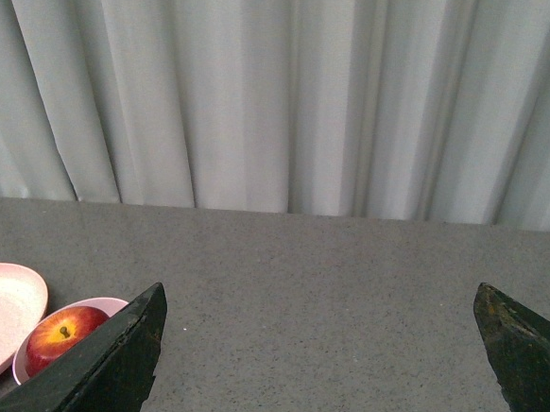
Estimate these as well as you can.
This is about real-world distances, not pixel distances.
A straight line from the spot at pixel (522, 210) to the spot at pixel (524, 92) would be 234 mm long.
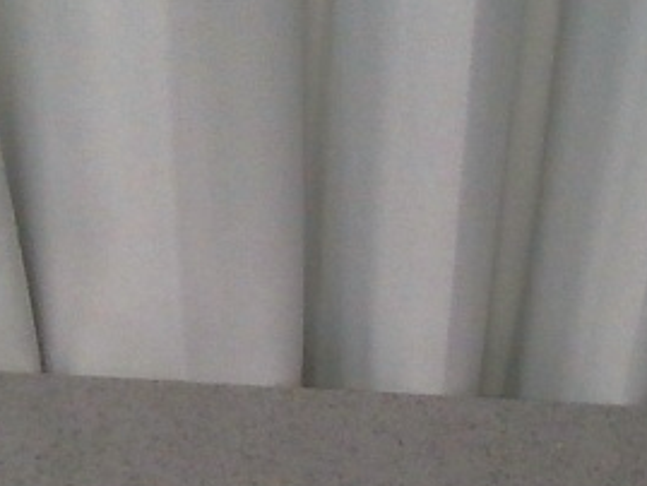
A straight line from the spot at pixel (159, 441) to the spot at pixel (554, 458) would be 241 mm long.
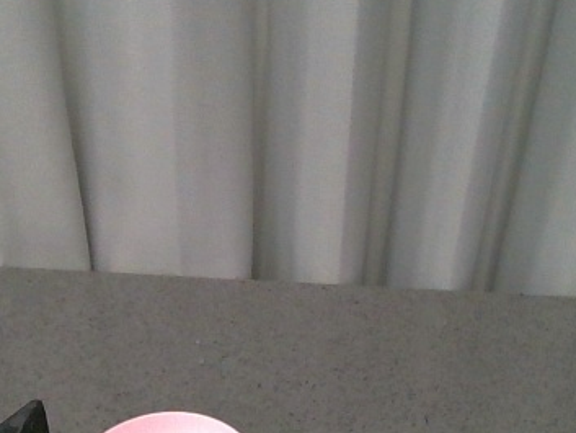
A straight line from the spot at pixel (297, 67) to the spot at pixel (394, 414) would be 319 mm long.
